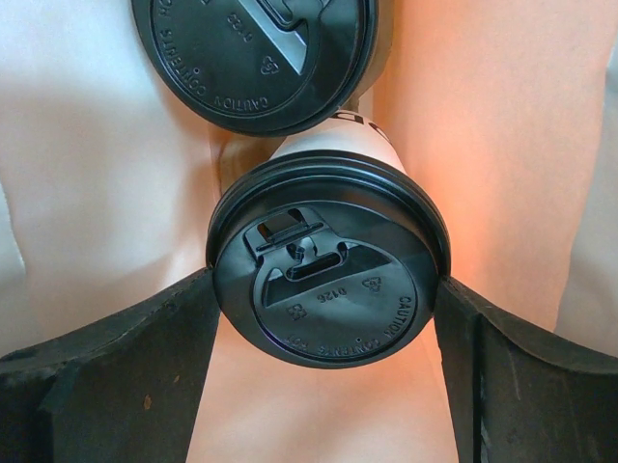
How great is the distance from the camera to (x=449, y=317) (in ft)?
0.392

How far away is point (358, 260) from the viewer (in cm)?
13.5

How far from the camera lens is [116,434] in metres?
0.085

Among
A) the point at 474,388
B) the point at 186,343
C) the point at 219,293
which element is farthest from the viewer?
the point at 219,293

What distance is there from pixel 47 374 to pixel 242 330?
89 mm

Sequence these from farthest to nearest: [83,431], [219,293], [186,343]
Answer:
[219,293]
[186,343]
[83,431]

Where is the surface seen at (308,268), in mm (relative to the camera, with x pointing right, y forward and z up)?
(0, 138, -12)

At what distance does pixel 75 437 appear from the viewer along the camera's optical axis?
7.3cm

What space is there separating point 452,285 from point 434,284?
1.4cm

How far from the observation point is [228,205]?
0.139 meters

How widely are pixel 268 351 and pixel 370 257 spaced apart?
0.055m

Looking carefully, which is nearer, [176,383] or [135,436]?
[135,436]

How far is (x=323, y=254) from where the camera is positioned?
135 millimetres

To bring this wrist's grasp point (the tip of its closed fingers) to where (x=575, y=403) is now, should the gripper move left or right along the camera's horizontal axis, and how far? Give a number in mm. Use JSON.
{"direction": "right", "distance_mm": 30}

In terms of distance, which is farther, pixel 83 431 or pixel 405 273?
pixel 405 273

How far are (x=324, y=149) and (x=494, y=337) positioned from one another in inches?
3.21

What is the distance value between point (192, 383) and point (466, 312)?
80mm

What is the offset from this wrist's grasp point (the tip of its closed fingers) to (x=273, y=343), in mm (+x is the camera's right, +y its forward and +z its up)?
(-19, 5, -24)

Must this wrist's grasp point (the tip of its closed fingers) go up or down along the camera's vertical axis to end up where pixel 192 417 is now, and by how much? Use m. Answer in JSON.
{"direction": "down", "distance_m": 0.037}

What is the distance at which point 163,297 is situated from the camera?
0.116 m

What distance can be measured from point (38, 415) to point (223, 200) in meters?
0.089

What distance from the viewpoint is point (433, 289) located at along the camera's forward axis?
13.8 centimetres

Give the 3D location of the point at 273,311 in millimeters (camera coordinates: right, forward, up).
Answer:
(-12, 147, -28)

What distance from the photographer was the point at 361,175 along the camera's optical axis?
134 millimetres

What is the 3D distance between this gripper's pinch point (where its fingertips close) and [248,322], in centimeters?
3.2

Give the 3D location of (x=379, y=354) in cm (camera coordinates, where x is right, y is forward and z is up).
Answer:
(2.7, 15.4, -4.6)

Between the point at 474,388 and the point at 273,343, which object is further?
the point at 273,343
